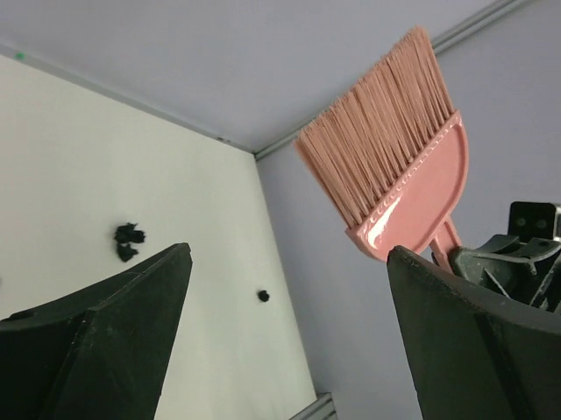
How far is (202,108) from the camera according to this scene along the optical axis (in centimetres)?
85.3

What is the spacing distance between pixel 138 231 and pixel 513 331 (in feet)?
2.020

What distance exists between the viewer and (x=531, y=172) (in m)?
0.700

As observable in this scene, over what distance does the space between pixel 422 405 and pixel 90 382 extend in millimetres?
98

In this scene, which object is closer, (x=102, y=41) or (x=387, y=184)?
(x=387, y=184)

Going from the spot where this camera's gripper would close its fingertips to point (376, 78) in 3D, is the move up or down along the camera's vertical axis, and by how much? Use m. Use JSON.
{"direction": "up", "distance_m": 0.091}

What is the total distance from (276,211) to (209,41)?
520 millimetres

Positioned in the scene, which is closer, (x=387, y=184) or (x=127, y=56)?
(x=387, y=184)

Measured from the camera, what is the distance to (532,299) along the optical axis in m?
0.260

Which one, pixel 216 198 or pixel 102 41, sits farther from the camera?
pixel 216 198

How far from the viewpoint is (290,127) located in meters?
1.049

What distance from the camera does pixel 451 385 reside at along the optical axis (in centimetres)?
8.9

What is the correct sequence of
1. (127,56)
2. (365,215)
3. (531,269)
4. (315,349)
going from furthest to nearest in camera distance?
(315,349) > (127,56) > (531,269) > (365,215)

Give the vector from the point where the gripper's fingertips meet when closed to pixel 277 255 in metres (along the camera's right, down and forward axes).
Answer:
(-0.022, 0.106, 0.812)

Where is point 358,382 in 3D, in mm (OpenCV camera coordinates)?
(185, 436, 860)

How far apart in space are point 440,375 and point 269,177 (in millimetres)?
1018

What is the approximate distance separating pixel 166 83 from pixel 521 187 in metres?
0.788

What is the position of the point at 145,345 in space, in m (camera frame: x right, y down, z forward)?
(-0.043, 0.042, 0.106)

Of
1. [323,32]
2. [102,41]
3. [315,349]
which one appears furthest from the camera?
[315,349]

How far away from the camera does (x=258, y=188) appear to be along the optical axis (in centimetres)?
102.3

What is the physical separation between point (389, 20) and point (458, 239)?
0.679m

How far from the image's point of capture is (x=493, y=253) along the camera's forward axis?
0.261 meters

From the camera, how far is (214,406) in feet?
1.986

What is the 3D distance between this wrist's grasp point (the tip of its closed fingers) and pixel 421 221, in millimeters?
110

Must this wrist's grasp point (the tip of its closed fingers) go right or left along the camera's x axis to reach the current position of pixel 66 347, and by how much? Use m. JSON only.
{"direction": "left", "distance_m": 0.045}

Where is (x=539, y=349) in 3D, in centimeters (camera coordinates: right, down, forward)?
(4.3, 2.4, 5.8)

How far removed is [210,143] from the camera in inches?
36.01
